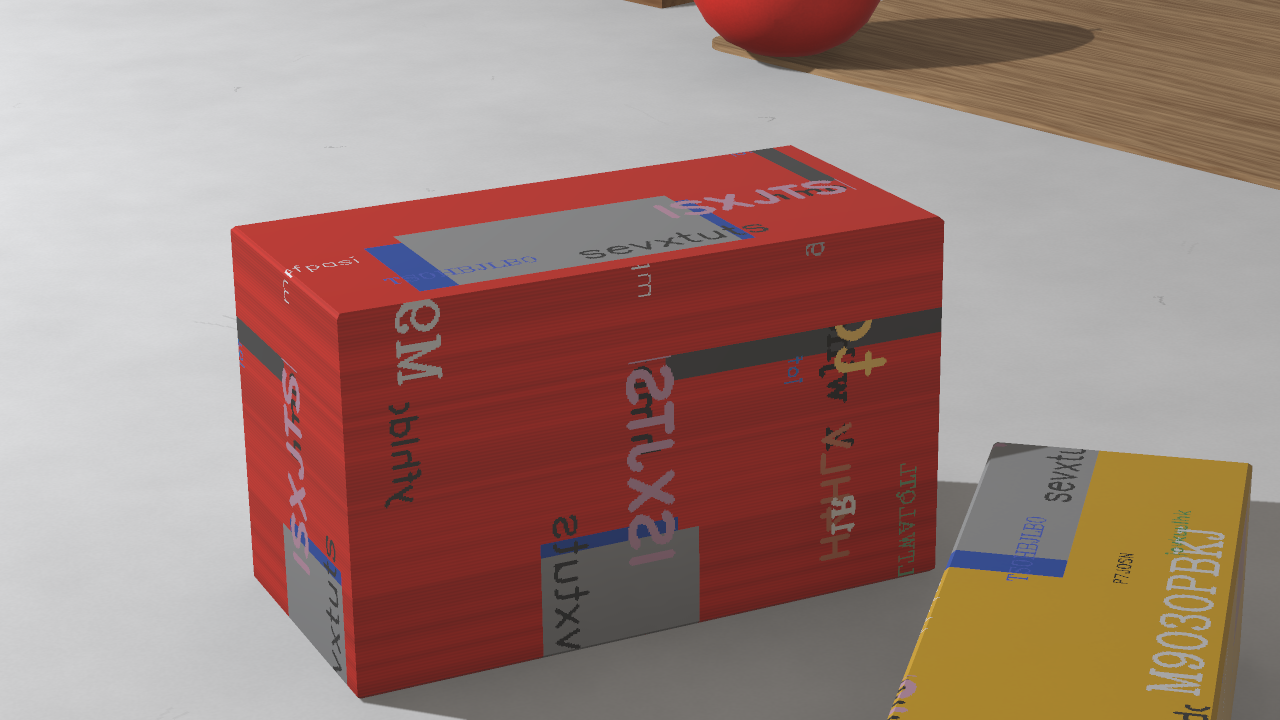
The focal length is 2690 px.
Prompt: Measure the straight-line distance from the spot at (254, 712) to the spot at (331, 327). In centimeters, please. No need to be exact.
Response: 7

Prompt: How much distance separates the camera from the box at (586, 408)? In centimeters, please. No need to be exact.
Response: 49

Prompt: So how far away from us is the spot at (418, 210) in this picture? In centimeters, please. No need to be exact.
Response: 52

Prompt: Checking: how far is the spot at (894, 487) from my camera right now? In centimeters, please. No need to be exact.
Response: 53

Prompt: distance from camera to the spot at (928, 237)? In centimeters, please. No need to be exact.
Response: 52

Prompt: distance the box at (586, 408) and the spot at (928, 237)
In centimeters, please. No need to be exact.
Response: 8

